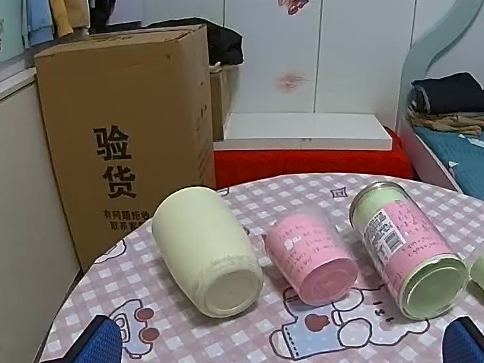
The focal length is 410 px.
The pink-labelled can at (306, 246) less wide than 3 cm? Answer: No.
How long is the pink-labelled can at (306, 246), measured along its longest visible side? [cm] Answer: 8.8 cm.
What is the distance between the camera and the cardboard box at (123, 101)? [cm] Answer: 99.7 cm.
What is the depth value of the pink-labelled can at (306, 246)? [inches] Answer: 13.6 in.
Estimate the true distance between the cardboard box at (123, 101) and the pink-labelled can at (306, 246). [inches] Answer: 33.1 in.
